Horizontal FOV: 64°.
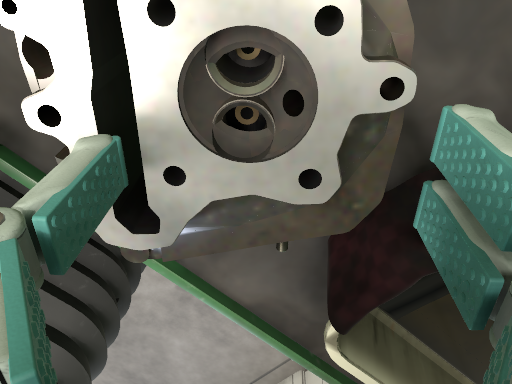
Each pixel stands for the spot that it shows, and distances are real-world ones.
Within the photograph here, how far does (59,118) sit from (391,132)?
12.3cm

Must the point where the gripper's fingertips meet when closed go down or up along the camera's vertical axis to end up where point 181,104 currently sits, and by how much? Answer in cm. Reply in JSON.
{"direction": "up", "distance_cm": 2.5}

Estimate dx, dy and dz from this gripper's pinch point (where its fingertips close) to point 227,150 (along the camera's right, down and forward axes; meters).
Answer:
(-0.016, -0.011, 0.025)

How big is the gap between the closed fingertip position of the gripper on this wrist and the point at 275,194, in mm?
26

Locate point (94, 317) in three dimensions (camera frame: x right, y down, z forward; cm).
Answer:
(-18.0, 14.0, 45.7)

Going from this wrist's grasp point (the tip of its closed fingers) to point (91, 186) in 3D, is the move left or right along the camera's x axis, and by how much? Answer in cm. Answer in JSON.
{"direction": "left", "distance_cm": 5.2}

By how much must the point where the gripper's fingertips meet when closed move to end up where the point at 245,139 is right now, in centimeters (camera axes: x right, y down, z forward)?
(-0.9, -1.5, 2.2)

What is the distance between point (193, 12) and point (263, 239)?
0.095m

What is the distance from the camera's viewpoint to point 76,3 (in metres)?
0.124

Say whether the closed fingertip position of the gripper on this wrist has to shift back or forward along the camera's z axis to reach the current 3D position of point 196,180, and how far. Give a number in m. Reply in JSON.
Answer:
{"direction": "forward", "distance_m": 0.024}

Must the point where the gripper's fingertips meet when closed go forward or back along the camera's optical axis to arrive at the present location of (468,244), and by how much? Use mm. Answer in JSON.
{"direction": "back", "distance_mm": 22}

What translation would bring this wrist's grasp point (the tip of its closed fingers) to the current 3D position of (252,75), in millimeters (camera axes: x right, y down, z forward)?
(-7, -39, 26)

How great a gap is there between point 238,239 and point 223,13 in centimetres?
9.3

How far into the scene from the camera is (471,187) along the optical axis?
105 millimetres

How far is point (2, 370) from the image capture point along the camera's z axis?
62 millimetres

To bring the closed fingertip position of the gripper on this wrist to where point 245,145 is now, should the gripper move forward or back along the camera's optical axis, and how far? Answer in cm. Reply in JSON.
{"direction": "forward", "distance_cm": 2.4}

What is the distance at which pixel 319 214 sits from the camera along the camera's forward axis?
170 millimetres

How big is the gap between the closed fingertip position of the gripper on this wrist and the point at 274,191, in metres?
0.025

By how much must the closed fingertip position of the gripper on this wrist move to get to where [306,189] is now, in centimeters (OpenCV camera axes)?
(1.3, 0.4, 2.4)

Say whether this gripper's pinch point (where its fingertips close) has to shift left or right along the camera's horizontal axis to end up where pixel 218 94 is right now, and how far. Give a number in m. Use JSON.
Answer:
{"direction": "left", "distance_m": 0.019}
